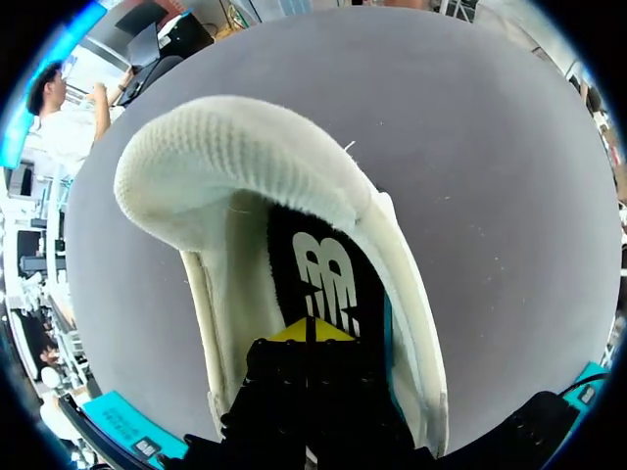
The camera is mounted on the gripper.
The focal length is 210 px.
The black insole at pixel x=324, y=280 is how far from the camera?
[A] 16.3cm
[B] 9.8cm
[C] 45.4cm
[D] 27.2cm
[B]
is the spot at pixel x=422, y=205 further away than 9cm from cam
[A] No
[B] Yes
[B]
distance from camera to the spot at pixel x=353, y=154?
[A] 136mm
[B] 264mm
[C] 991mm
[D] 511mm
[A]
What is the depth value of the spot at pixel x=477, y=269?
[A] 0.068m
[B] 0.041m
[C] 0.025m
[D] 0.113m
[D]
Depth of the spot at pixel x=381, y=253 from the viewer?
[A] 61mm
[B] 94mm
[A]
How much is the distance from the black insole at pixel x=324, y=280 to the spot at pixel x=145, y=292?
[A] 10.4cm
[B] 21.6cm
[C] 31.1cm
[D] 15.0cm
[B]
